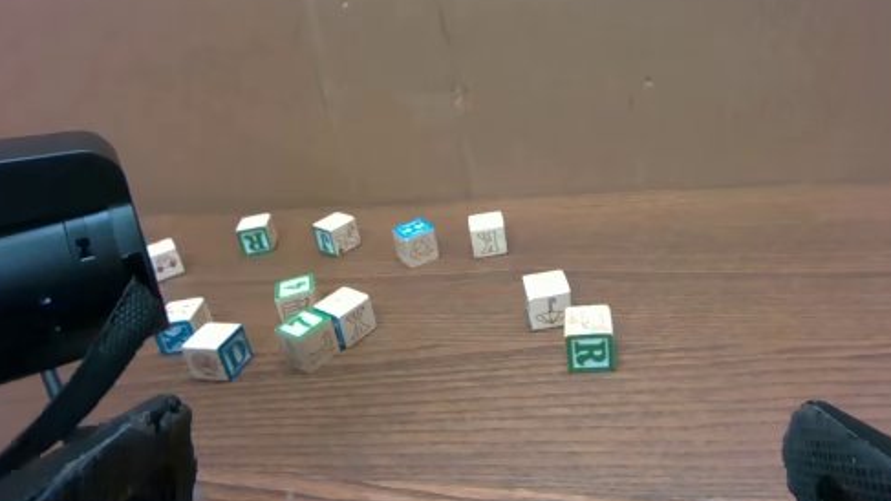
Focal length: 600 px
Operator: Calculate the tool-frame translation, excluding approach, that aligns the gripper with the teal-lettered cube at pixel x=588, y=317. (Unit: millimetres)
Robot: 53 mm right, 152 mm down
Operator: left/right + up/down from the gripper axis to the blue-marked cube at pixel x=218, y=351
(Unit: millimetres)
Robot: 200 mm left, 189 mm down
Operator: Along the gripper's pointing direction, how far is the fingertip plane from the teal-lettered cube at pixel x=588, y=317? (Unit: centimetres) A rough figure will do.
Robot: 25 cm
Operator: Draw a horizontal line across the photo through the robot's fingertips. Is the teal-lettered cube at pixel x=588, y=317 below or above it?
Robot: above
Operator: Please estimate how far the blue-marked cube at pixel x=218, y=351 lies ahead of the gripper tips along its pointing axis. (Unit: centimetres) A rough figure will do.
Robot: 26 cm
